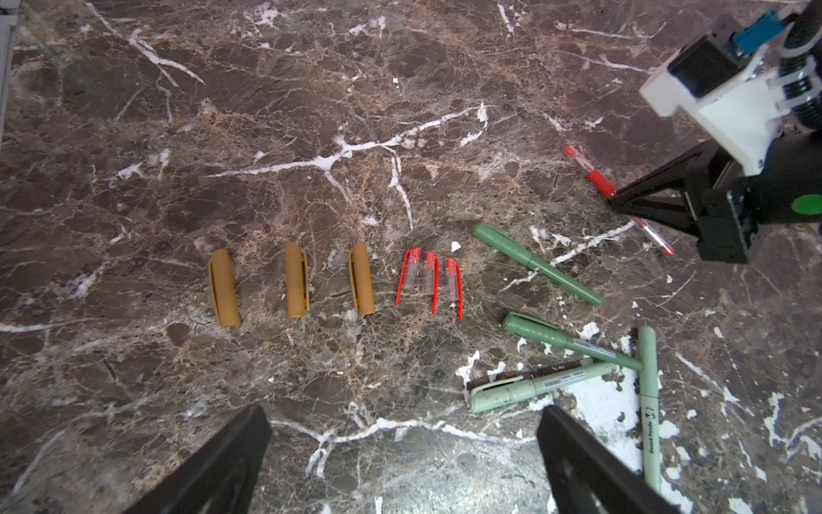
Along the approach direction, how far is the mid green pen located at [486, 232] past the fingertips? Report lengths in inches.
7.3 in along the approach axis.
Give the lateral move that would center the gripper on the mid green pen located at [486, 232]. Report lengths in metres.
Roughly 0.084 m to the right.
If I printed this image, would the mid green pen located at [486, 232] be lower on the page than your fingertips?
No.
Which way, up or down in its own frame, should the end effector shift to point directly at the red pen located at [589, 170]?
Shift up.
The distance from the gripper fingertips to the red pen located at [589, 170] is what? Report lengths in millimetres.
Approximately 331 mm.
